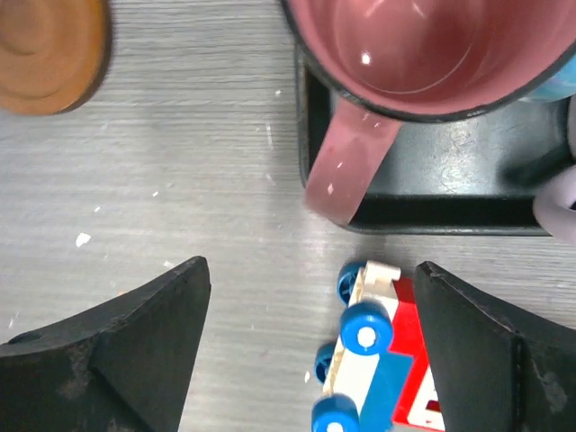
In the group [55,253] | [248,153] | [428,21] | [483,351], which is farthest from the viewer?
[55,253]

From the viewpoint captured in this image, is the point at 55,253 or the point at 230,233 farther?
the point at 55,253

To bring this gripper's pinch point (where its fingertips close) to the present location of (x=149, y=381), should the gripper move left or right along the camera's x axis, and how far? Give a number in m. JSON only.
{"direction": "left", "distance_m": 0.044}

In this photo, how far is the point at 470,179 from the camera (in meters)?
0.22

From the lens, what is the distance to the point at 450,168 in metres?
0.22

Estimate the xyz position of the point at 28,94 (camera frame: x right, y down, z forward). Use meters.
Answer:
(-0.155, -0.073, 0.246)

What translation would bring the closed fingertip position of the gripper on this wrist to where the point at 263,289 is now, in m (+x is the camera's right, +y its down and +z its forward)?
(-0.025, 0.030, 0.116)

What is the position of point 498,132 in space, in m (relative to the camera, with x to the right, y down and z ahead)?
(0.116, -0.046, 0.206)

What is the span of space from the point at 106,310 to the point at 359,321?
125mm

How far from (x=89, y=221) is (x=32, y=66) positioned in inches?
3.93

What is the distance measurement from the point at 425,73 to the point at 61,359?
20.1cm

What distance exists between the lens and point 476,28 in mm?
188

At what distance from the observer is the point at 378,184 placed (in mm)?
227

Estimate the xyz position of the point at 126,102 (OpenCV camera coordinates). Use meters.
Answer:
(-0.098, -0.069, 0.245)

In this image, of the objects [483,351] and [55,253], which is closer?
[483,351]

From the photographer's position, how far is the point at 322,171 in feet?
0.40

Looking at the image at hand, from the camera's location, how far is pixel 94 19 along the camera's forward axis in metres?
0.22

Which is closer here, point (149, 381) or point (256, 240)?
point (149, 381)

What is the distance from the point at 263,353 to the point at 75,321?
0.21m

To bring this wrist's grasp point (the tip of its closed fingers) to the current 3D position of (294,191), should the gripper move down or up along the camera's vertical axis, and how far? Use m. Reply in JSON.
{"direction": "up", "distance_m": 0.035}

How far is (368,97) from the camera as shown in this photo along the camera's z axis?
10.7 centimetres

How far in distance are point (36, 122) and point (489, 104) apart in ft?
0.89

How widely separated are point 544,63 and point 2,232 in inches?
13.32

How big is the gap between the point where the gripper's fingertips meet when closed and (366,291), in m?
0.07

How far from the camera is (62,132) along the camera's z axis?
0.853 ft

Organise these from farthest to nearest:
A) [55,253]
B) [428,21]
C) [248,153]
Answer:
[55,253] > [248,153] > [428,21]

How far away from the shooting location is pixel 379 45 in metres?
0.20
